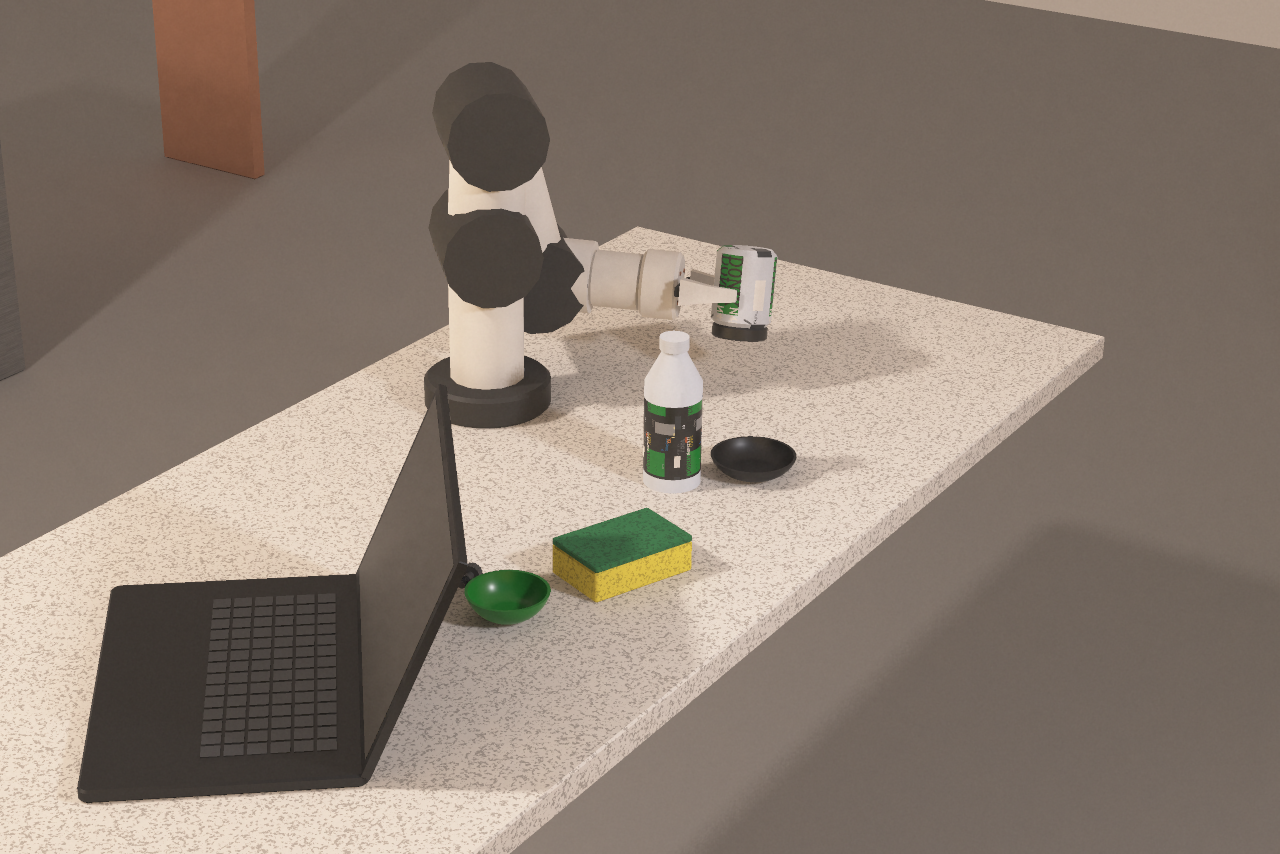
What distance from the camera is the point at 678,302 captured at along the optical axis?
250.4cm

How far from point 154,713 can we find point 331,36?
184.93 inches

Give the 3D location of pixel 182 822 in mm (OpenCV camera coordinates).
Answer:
(-361, 312, 1813)

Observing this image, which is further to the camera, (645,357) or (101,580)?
(645,357)

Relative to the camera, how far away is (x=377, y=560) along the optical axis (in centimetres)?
208.2

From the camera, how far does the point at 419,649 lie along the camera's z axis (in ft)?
5.944

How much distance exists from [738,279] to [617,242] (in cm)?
51.4

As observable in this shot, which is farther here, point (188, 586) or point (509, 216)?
point (509, 216)

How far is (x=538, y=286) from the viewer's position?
252.7 cm

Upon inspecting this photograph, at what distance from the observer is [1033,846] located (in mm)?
2971

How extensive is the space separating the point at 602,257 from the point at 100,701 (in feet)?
2.759

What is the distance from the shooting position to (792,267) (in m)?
2.930

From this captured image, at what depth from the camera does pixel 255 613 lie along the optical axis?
6.849ft

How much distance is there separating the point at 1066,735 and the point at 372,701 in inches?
61.20

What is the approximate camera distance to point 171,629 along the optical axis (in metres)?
2.062

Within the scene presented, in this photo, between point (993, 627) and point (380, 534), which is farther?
point (993, 627)

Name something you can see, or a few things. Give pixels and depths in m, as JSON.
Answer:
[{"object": "bowl", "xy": [753, 458], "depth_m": 2.412}, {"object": "bolt", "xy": [470, 574], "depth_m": 2.159}]

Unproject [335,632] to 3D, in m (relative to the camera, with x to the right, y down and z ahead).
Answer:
(-0.273, 0.184, 2.059)
